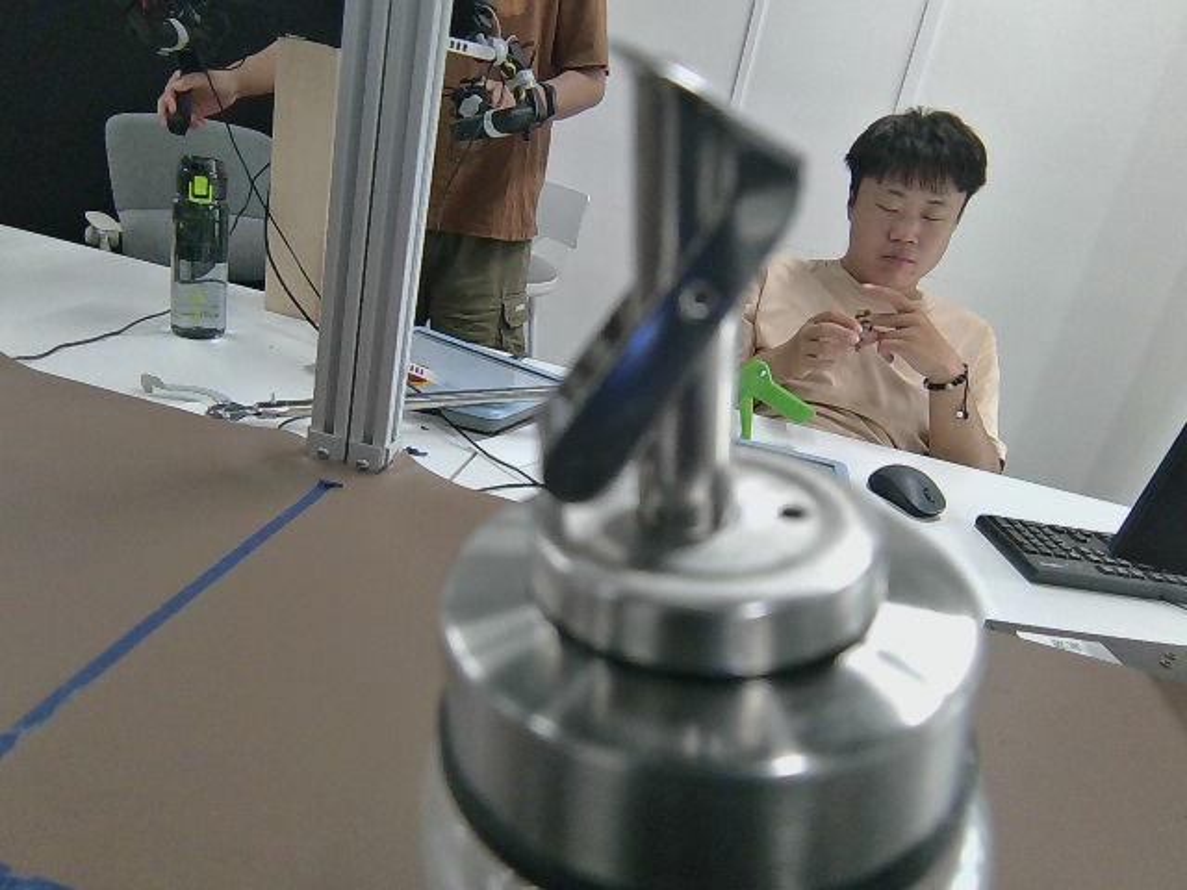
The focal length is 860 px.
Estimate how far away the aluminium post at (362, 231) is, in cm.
57.9
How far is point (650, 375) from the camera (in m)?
0.142
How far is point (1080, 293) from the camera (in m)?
2.325
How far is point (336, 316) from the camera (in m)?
0.614
